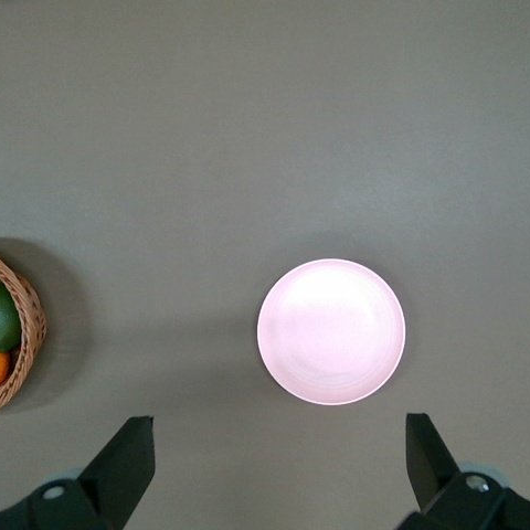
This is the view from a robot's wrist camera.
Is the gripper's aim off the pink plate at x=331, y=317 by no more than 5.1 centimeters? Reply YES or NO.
NO
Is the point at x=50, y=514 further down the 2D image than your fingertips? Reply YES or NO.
YES.
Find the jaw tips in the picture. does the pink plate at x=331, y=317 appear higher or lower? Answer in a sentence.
The pink plate at x=331, y=317 is higher in the picture.
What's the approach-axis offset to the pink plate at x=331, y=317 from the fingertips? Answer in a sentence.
Moving straight along its axis, the tool tip reaches the level of the pink plate at x=331, y=317 after 16.4 inches.
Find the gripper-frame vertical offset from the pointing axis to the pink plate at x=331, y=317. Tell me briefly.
You'd move 2.3 inches down.
